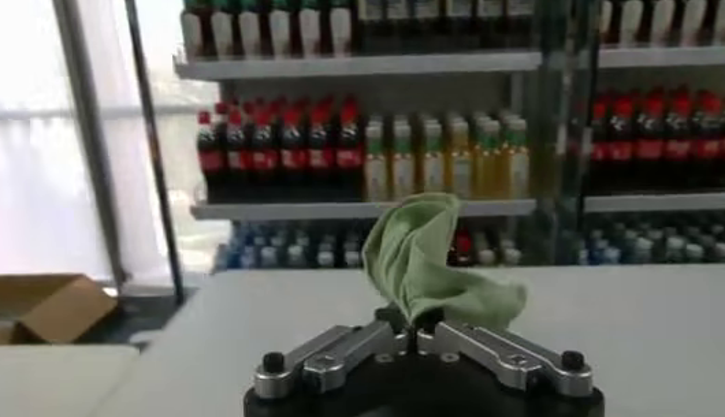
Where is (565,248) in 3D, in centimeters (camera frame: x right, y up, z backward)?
(47.4, -9.2, -102.4)

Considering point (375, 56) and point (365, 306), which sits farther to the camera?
point (375, 56)

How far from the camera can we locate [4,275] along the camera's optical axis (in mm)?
1815

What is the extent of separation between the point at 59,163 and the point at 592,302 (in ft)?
6.151

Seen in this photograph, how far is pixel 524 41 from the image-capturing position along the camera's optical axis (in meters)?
0.990

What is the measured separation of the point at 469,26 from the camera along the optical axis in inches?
39.05

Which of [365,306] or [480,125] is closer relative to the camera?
[365,306]

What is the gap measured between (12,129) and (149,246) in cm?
63.8

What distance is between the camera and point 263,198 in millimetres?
1131

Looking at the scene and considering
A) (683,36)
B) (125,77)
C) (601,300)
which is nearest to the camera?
(601,300)

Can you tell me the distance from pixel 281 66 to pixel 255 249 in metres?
0.485

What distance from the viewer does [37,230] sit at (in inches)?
71.48

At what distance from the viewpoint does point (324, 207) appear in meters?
1.107

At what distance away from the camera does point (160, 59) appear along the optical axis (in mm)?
1507

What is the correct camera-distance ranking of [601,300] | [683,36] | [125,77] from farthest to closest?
[125,77] > [683,36] > [601,300]

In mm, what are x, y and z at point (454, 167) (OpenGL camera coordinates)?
(222, 98, -1067)

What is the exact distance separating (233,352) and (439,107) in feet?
3.170

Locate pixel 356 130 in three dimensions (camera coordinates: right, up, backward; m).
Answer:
(-0.014, 0.189, -1.094)

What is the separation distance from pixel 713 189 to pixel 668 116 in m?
0.223

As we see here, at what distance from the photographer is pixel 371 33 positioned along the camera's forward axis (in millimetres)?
992

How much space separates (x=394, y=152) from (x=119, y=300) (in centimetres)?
150.2

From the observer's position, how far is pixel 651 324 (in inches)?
18.07
